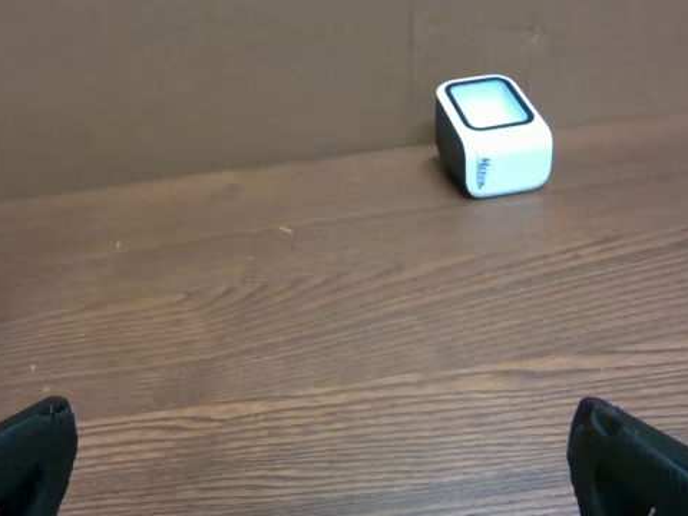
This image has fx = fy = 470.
Prompt: Identify the one closer to the camera: pixel 680,336 or pixel 488,185.
Response: pixel 680,336

Prompt: Which is closer to the camera if you compare pixel 324,248 and pixel 357,165?
Response: pixel 324,248

Prompt: Along the viewing direction, how far away is pixel 602,435? Measure in cm. No need to be exact.
Response: 8

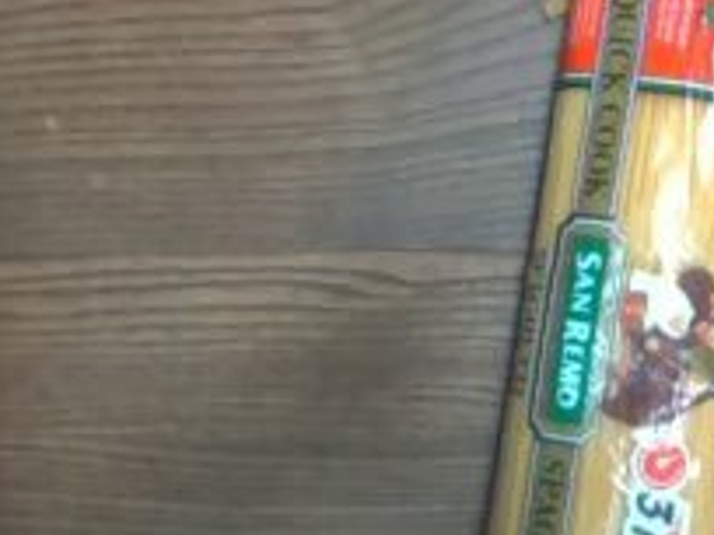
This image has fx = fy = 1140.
Prompt: Along the viewing direction, how far away is pixel 64,64? Measure in cm. No need to be exact.
Response: 48

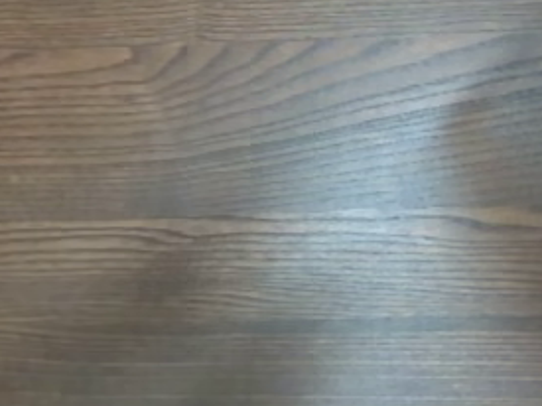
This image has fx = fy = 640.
Prompt: Along the viewing direction, how far away is pixel 245,381? Measure in cm. No need to be exact.
Response: 43

